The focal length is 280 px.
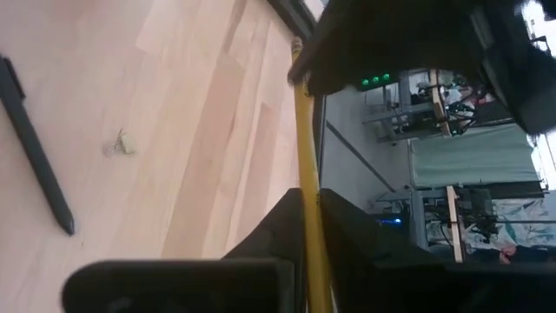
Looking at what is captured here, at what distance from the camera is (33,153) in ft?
0.641

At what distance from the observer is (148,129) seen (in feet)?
0.891

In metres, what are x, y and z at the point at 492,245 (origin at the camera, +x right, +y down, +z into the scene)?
(2.053, 0.878, 2.678)

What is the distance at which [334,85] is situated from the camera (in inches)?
5.56

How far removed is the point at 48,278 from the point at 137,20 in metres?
0.236

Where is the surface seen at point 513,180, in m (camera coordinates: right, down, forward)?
(3.096, 0.348, 3.667)

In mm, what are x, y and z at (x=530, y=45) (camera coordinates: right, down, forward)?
(109, -47, 121)

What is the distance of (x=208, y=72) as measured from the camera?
1.134 feet

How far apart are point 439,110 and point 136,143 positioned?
10.375 ft

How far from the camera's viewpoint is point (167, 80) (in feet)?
0.974

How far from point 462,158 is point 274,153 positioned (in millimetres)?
4509

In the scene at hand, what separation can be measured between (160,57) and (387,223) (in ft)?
8.677

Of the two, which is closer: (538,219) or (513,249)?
(513,249)

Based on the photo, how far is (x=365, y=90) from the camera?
342.2 centimetres

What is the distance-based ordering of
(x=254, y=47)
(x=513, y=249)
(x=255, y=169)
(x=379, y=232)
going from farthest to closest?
(x=513, y=249)
(x=254, y=47)
(x=255, y=169)
(x=379, y=232)

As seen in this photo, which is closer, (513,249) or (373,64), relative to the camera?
(373,64)

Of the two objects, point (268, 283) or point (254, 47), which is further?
point (254, 47)

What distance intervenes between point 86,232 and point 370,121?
324.0 centimetres

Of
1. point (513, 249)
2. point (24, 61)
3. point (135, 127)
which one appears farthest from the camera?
point (513, 249)

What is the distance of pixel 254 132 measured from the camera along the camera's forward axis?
40.4 centimetres

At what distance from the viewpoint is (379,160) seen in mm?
3485

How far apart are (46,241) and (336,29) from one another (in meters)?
0.234

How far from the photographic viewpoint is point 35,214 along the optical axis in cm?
19.5
